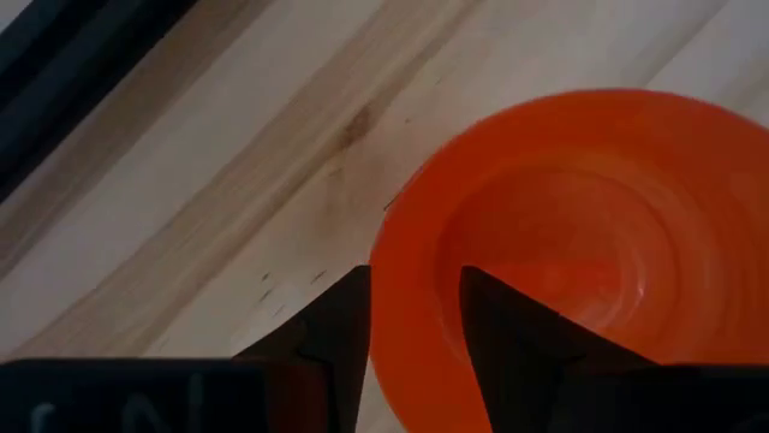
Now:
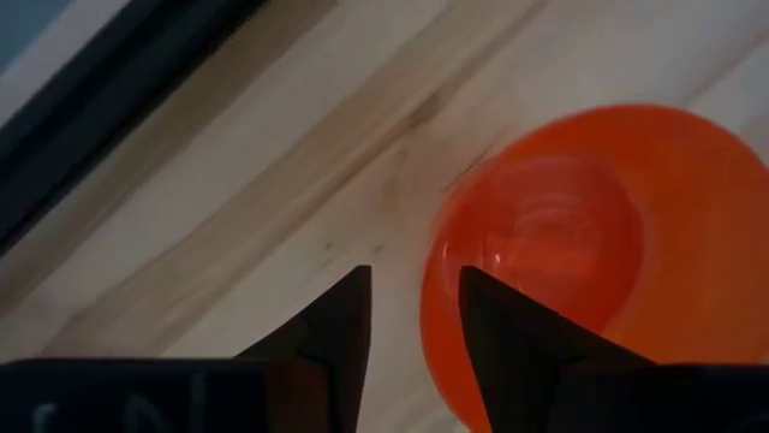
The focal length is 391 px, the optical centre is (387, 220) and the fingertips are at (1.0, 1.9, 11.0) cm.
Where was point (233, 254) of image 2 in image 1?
[163, 292]
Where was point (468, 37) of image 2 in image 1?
[397, 47]
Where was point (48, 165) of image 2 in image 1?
out of view
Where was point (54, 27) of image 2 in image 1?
out of view
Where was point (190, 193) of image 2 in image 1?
[113, 227]
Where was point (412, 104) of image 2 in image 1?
[344, 119]
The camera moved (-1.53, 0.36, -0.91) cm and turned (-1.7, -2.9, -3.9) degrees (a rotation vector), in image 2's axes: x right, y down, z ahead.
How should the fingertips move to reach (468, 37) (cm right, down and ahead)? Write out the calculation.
Same point in image 1: (397, 47)
Lens distortion: small
Without the rotation = (397, 47) rotated by (1.7, 2.9, 3.9) degrees = (429, 34)
Shift in x = 429 - 468 = -39 px
Pixels from centre = 429 - 387 = 42 px
Depth = (focal length * move right - pixels from centre * move ahead) / shift = (391 * (-1.53) - 42 * (-0.91)) / (-39) = (-598.23 - (-38.22)) / (-39) = -560.01 / (-39) = 14.4 cm
Right of the camera = (x - centre x) * depth / focal length = (468 - 387) * 14.4 / 391 = 3.0 cm
Down from the camera = (y - centre y) * depth / focal length = (37 - 220) * 14.4 / 391 = -6.7 cm
From the fingertips = (right, down, depth) - fingertips = (3.0, -6.7, 14.4) - (1.0, 1.9, 11.0) = (2.0, -8.6, 3.4) cm
Would the fingertips close on that exact spot? no
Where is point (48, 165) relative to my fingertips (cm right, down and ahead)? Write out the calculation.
Same point in image 1: out of view, so can't triangulate
Depth: about 13.1 cm
Right of the camera: about -11.5 cm
Down from the camera: about -1.9 cm
From the fingertips = (right, down, depth) - fingertips = (-11.5, -1.9, 13.1) - (1.0, 1.9, 11.0) = (-12.5, -3.8, 2.1) cm
Would the fingertips close on that exact spot? no
